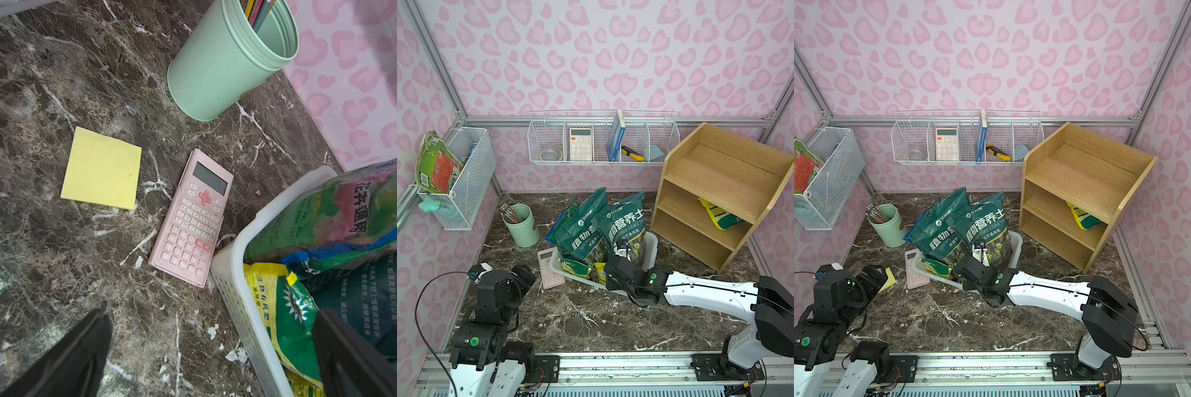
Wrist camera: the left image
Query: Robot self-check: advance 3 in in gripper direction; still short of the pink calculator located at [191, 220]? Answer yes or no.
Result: yes
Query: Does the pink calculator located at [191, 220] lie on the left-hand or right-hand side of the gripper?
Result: left
